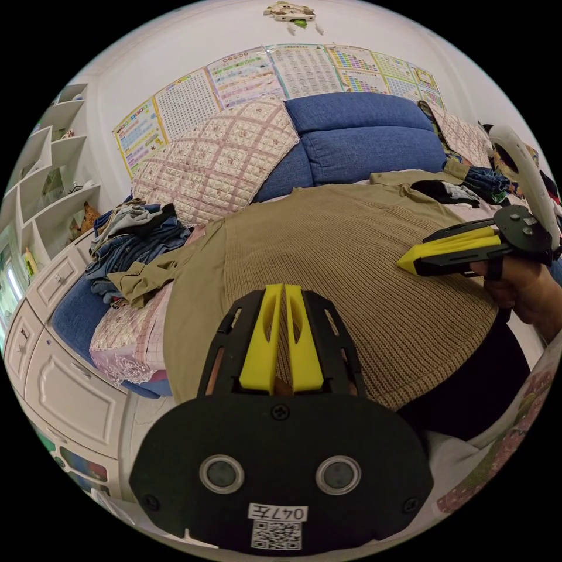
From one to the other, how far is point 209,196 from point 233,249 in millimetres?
828

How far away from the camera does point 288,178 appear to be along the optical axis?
45.35 inches

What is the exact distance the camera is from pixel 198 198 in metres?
1.153

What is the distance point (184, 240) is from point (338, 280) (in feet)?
4.150

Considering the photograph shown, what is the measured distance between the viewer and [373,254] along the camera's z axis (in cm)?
41.6

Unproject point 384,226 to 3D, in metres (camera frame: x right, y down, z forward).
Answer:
(0.367, -0.220, 0.514)

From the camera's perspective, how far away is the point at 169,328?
1.569 feet

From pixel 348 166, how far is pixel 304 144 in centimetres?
40.5

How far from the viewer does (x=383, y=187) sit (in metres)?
0.798

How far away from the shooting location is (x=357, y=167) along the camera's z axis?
41.40 inches

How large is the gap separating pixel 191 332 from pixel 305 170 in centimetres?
138.2

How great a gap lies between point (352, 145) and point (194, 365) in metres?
1.683

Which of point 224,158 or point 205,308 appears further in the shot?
point 224,158

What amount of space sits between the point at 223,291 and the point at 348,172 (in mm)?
1320

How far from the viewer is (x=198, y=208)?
1.190 metres

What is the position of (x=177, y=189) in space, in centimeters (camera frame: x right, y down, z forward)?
(-94.7, -85.2, 112.1)

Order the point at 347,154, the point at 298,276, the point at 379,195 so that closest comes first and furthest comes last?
the point at 298,276, the point at 379,195, the point at 347,154

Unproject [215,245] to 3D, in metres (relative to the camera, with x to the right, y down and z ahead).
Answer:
(-0.364, -0.217, 0.816)

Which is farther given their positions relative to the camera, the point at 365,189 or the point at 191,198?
the point at 191,198

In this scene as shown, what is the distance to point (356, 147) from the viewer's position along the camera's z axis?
38.41 inches

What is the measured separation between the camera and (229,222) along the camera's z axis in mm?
1052

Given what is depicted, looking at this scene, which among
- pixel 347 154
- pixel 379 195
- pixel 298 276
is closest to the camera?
pixel 298 276

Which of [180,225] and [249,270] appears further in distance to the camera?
[180,225]
